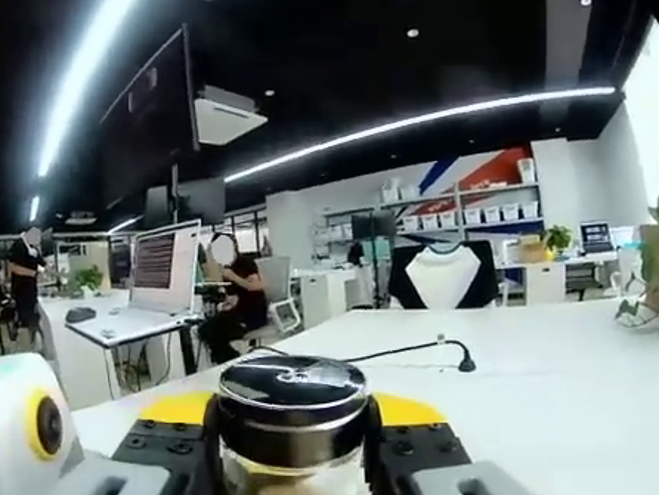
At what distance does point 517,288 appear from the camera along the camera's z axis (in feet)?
12.139

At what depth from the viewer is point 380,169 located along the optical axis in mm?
5847

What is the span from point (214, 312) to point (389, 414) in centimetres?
229.8

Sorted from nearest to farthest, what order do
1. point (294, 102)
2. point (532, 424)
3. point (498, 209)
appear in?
point (532, 424) → point (294, 102) → point (498, 209)

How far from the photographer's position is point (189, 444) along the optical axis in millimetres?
61

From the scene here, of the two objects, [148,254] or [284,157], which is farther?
[284,157]

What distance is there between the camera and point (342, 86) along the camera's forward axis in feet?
10.129

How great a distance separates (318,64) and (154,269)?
104.31 inches

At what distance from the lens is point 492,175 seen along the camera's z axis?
455.9 cm

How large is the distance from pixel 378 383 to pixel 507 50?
3310 millimetres

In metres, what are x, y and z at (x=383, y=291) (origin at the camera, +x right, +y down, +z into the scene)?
(0.799, 0.645, 4.511)

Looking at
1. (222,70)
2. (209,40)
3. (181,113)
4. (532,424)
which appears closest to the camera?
(532,424)

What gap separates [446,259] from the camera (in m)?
1.253

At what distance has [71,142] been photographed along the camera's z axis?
9.200ft

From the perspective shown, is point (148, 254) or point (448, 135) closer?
point (148, 254)

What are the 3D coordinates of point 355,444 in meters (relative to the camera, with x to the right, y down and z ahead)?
(0.011, 0.066, 0.090)

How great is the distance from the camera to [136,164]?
2.365 ft

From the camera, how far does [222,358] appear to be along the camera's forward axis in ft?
6.847

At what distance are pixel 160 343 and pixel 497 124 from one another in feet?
17.176

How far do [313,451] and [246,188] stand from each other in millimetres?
5936

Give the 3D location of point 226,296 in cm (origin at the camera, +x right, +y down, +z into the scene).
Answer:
(-76.0, 36.4, 221.0)

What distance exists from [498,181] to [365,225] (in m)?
2.505

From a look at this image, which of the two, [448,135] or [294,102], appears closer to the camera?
[294,102]
